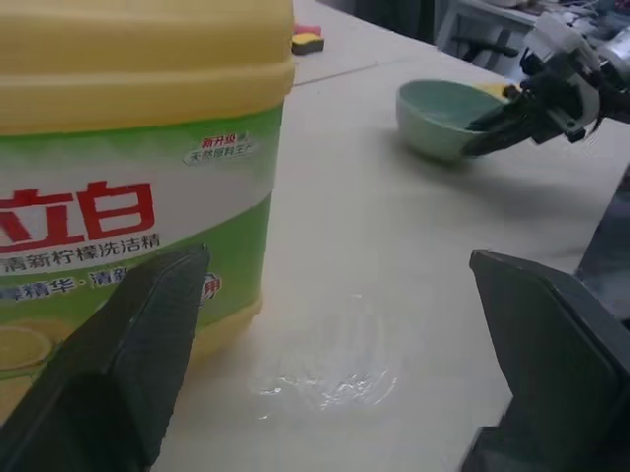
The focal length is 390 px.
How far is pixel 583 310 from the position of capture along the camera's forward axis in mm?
66

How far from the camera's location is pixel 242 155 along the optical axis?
0.407 feet

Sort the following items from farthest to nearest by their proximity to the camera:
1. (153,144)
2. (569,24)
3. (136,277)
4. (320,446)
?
1. (569,24)
2. (320,446)
3. (153,144)
4. (136,277)

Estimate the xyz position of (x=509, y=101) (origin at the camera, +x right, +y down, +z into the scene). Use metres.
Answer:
(0.185, -0.129, 0.365)

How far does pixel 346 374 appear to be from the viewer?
224 mm

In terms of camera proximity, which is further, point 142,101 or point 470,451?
point 470,451

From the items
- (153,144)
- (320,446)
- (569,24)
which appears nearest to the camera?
(153,144)

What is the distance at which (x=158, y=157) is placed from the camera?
0.107 metres

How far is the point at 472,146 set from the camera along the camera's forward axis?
14.80 inches

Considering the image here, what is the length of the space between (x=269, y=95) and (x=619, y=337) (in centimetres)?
10.1

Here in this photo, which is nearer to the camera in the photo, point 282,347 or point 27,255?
point 27,255

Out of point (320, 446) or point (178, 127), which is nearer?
point (178, 127)

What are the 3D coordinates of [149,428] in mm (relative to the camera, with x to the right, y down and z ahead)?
(-28, 32, 65)

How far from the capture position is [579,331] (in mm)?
63

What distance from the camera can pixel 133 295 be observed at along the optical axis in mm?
68

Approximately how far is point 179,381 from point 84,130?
0.063 meters

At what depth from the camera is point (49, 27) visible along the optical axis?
78 millimetres

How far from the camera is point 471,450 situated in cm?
20.0

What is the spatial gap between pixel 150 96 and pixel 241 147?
0.109 ft

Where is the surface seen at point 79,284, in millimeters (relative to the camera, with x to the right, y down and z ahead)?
(-71, 14, 116)

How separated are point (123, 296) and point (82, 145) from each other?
47mm

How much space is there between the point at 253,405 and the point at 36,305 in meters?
0.123

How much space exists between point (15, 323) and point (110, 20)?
0.300ft
